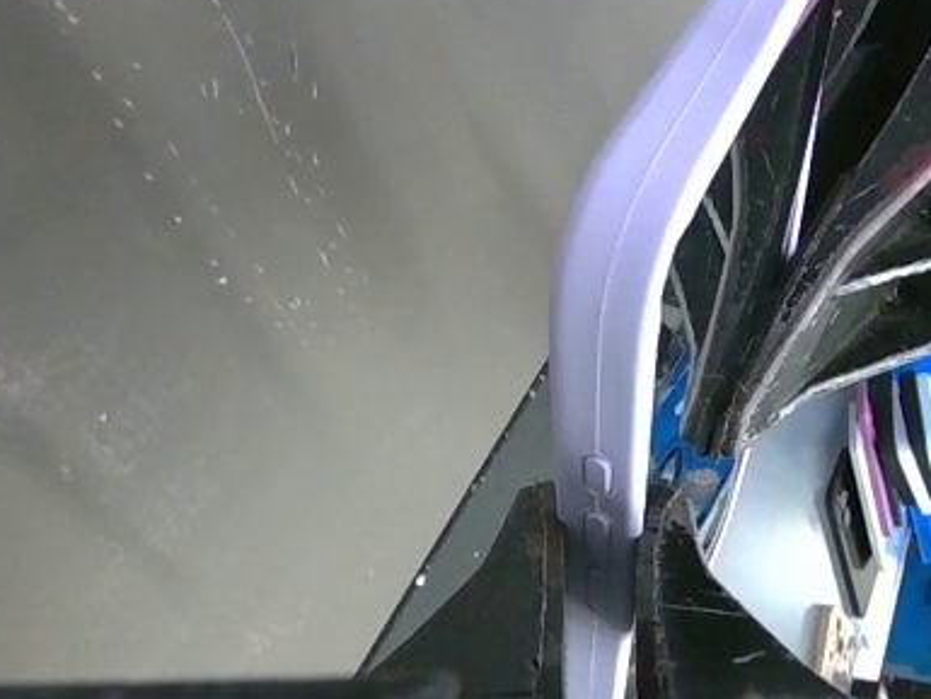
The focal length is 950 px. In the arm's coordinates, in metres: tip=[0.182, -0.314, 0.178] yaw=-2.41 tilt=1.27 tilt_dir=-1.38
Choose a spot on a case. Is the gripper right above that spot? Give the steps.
Case: at (622, 226)
Where the gripper would land: (45, 499)
Gap right in the image ≈ -0.046 m (measured in the arm's xy plane; from this camera angle, the point appears right of the landing spot)
Gap up in the image ≈ 0.032 m
Image right, in the arm's axes = (cos(yaw), sin(yaw)) = (cos(-2.41), sin(-2.41)) = (-0.744, -0.668)
Image up, in the arm's axes = (-sin(yaw), cos(yaw)) = (0.668, -0.744)
Move = gap right · image right + gap up · image up = -0.046 · (-0.744, -0.668) + 0.032 · (0.668, -0.744) = (0.056, 0.007) m
New position = tip + move = (0.182, -0.314) + (0.056, 0.007) = (0.238, -0.307) m
Length of the move = √(0.056² + 0.007²) = 0.056 m
Lined up (within 0.02 m)? 0.056 ≥ 0.02, so no
